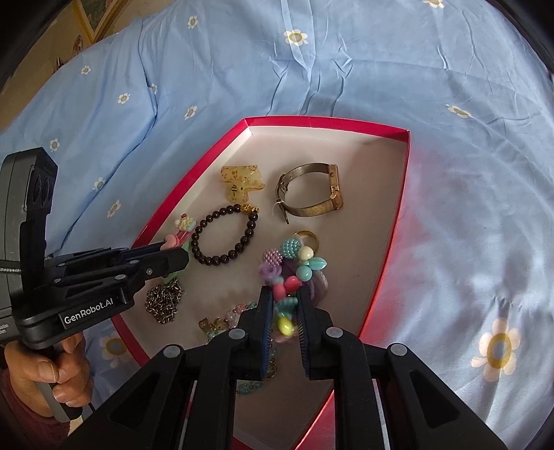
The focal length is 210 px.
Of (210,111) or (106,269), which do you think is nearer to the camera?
(106,269)

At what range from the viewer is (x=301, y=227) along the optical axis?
0.548 ft

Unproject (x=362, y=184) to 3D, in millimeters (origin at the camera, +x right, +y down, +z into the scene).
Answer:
(71, -47, 173)

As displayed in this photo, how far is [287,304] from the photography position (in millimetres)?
118

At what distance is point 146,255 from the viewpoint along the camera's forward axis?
13.4 centimetres

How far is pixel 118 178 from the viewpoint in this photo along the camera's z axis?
1.394 feet

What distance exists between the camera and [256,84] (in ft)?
1.186

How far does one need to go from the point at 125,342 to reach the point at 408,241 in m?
0.232

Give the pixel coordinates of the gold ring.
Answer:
(306, 237)

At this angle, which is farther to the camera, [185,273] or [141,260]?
[185,273]

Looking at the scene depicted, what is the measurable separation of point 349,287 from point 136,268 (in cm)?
13.8

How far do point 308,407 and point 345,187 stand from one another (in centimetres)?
16.9

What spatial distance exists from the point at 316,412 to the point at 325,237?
0.117 metres

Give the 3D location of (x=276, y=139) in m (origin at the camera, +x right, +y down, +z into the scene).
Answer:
(-0.007, -0.123, 0.247)

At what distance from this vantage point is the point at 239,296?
0.148m

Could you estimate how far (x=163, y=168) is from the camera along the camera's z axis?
335 mm

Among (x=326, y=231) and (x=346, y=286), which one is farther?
(x=326, y=231)

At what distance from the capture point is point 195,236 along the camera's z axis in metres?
0.191
